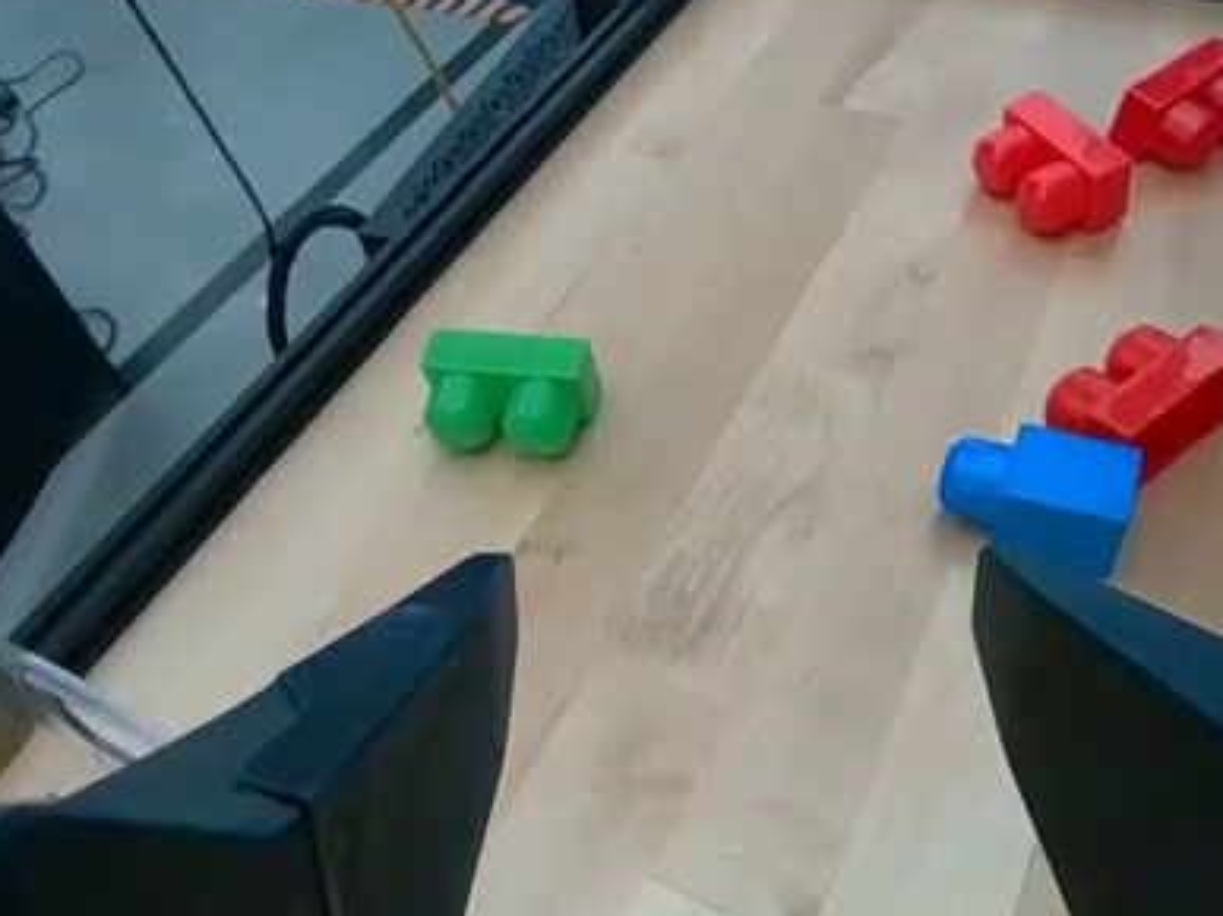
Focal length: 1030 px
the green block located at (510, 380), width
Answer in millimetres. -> Approx. 40mm
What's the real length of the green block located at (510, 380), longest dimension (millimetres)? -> Approx. 63mm
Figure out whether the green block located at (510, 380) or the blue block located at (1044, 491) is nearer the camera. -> The blue block
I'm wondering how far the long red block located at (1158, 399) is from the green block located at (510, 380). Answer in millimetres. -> Approx. 226mm
